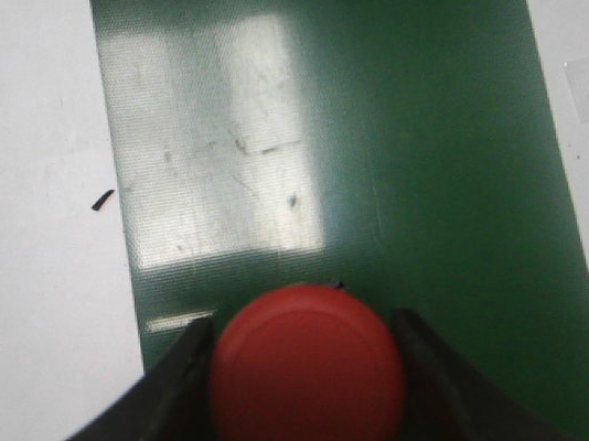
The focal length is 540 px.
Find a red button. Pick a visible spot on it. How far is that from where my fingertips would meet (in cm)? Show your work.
Where the fingertips would meet: at (312, 358), depth: about 11.7 cm
Red button: at (308, 378), depth: about 9.8 cm
Ahead = object depth - fingertip depth = 9.8 - 11.7 = -1.9 cm
Right of the fingertips: about -0.1 cm
Down from the fingertips: about -0.2 cm
Straight-line distance = sqrt(ahead^2 + right^2 + down^2) = sqrt((-1.9)^2 + (-0.1)^2 + (-0.2)^2) = 1.9 cm
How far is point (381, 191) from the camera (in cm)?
18.3
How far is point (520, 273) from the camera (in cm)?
18.0
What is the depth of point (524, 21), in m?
0.19
